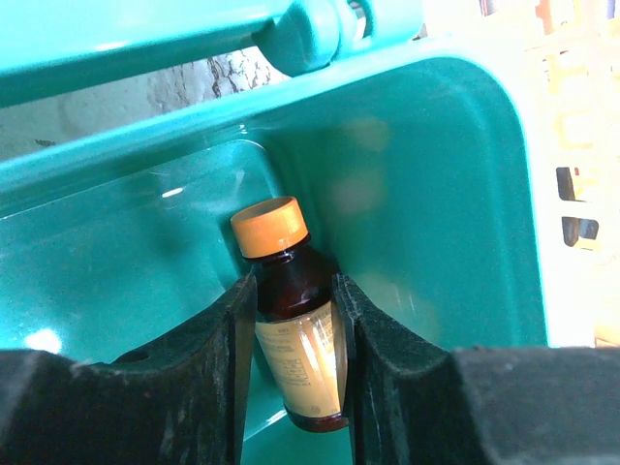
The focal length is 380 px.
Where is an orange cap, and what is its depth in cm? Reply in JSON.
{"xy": [269, 227], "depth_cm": 14.2}
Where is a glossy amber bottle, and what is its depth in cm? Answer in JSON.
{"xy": [294, 273], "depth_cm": 14.7}
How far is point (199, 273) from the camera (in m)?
0.169
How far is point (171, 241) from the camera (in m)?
0.161
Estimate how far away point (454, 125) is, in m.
0.083
